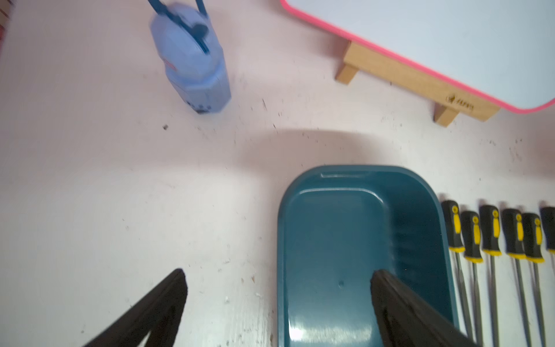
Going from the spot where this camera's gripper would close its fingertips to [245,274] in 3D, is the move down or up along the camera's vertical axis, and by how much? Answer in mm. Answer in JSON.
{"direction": "down", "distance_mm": 58}

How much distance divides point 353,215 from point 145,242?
9.41 inches

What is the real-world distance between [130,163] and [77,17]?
0.190 metres

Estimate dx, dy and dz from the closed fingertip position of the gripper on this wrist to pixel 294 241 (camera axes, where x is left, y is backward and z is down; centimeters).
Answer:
(-2.0, -13.2, 2.7)

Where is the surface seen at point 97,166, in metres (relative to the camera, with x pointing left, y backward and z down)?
(0.201, -0.215, -0.005)

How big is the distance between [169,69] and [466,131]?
0.388 metres

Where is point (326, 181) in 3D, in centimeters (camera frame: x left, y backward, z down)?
(-5.8, -23.5, 1.1)

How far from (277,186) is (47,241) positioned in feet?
0.806

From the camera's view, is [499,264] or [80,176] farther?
[499,264]

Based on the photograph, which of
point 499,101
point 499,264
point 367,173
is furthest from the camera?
point 499,264

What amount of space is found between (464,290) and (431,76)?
250mm

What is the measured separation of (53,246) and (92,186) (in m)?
0.065

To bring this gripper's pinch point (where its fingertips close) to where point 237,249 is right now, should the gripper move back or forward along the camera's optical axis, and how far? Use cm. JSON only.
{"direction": "forward", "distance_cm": 12.4}

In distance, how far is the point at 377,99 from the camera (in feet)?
0.884

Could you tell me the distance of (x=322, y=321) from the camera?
8.55 inches

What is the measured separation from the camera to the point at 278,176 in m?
0.237

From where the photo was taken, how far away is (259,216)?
0.227 meters

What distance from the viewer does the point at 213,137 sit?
234mm

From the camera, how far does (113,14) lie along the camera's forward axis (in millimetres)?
246

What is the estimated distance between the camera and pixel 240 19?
0.264m

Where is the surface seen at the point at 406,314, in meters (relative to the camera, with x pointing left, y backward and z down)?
(-0.047, -0.071, 0.049)

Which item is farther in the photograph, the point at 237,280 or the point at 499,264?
the point at 499,264

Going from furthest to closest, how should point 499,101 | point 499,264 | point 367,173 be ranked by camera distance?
1. point 499,264
2. point 499,101
3. point 367,173

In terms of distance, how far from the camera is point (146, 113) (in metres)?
0.230

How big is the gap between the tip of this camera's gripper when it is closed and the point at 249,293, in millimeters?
144

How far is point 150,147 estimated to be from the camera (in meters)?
0.225
